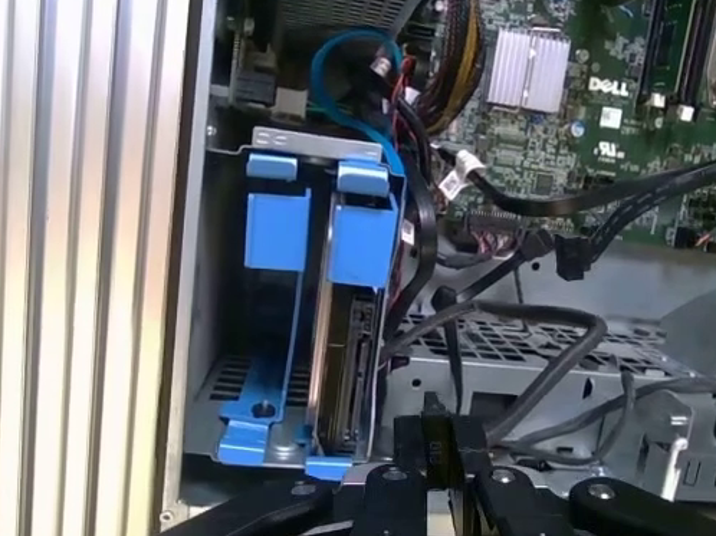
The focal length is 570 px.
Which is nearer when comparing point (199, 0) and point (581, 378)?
point (199, 0)

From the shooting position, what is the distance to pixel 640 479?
9.62 inches

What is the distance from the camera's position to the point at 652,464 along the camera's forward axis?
0.237 metres

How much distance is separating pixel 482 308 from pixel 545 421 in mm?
86

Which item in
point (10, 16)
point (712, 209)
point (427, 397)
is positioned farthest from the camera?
point (712, 209)

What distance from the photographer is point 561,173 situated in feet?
1.121

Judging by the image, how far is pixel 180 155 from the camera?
0.179m

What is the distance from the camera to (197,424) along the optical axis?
22.6 centimetres

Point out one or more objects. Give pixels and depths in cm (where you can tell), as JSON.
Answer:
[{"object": "disk", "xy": [342, 371], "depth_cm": 20.3}, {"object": "connector", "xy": [572, 255]}, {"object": "grey wire", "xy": [551, 374]}]

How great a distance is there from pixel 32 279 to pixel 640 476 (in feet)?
1.125

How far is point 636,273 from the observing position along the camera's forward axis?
37.3cm

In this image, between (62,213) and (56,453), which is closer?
(62,213)

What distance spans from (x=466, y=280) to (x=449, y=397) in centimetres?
9.6

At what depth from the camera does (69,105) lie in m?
0.327

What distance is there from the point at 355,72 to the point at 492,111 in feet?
0.348

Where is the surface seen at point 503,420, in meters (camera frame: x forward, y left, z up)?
(0.265, -0.069, -0.072)

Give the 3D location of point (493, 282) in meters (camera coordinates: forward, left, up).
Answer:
(0.339, -0.082, -0.009)

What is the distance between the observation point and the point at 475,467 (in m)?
0.124
